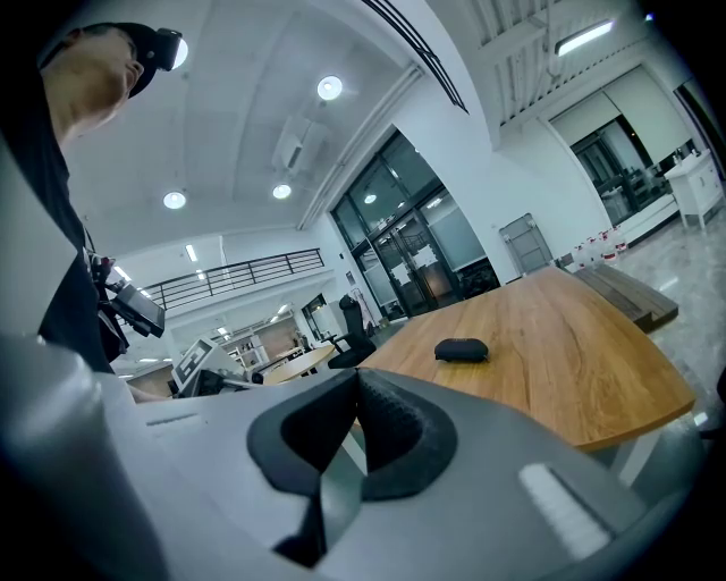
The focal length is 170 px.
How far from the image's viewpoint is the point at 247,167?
129.60 inches

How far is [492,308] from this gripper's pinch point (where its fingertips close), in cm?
77.2

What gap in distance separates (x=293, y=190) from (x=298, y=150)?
185.3 cm

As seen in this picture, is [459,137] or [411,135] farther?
[411,135]

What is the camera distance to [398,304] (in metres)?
4.47

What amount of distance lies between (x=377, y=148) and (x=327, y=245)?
10.074 ft

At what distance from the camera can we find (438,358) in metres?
0.46

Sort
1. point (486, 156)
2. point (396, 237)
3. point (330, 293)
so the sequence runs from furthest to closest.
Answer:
point (330, 293)
point (396, 237)
point (486, 156)

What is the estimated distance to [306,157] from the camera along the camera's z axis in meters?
3.61

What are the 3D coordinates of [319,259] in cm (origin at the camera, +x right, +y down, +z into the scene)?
(-128.1, -79.3, 533.4)

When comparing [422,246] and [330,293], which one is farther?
[330,293]

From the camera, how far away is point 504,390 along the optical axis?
23.7cm

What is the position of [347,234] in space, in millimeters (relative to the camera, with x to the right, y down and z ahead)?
(-362, -1509, 5059)

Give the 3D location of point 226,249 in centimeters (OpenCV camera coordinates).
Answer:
(-363.4, -95.8, 394.6)

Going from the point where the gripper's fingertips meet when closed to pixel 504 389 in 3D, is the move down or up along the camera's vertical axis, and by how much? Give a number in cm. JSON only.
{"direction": "down", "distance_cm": 15.0}

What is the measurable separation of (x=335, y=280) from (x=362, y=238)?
1.58 meters

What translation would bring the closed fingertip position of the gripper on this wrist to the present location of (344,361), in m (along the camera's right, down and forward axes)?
(-0.158, 0.775, 1.635)

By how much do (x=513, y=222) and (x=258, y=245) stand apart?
5.82 meters

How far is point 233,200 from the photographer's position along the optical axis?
3832 millimetres

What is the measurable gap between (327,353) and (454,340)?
1372mm

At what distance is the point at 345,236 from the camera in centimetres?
508.5

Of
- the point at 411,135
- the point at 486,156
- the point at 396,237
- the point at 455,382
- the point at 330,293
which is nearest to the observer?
the point at 455,382

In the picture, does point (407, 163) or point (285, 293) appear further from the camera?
point (285, 293)

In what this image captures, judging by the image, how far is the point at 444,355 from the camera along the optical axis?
0.44 meters

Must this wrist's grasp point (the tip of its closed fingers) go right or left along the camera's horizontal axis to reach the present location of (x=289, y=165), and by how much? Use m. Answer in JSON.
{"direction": "left", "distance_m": 1.520}

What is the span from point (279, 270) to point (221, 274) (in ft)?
5.02

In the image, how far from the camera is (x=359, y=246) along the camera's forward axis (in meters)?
4.72
